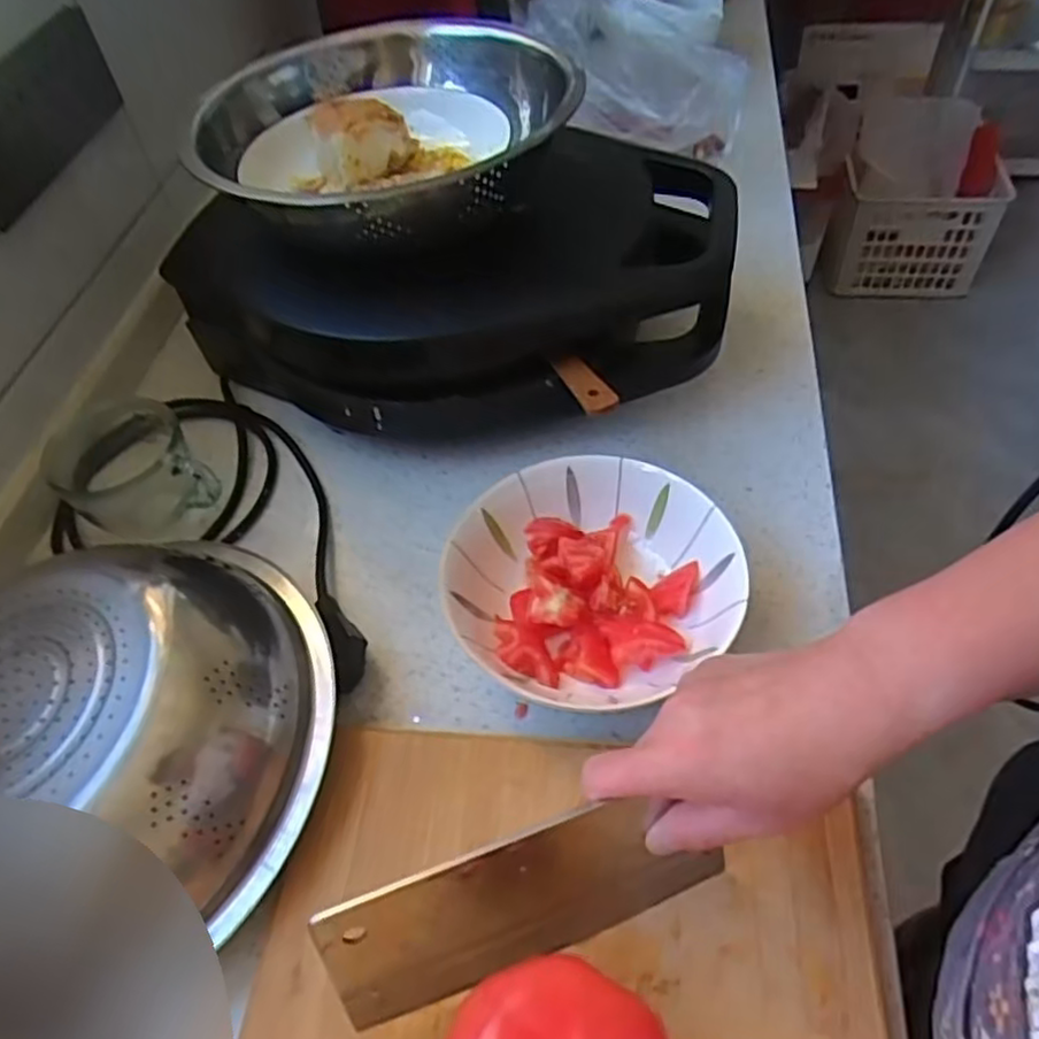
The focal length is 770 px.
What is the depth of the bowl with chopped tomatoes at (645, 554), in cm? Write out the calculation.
Edge pixels: (442, 583), (750, 583)
Real size ≈ 19.3 cm
Apparent size = 750 - 442 = 308 px
Depth = focal length × real size / apparent size = 770 × 19.3 / 308 = 48.2 cm
